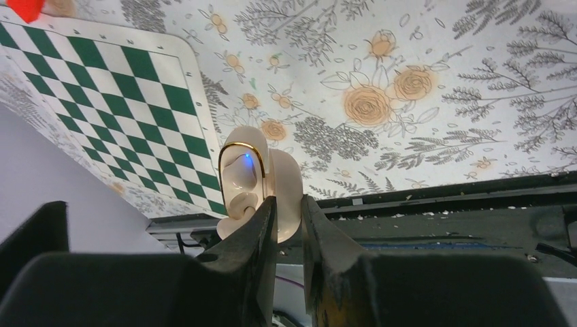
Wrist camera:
**Question:** I'm about to grab the small pale earbud at (239, 174). How wide is it? [cm]
**Answer:** about 1.7 cm

**Question:** Is it the small pale earbud at (239, 174) or the chessboard at (113, 86) that's closer to the camera?
**Answer:** the small pale earbud

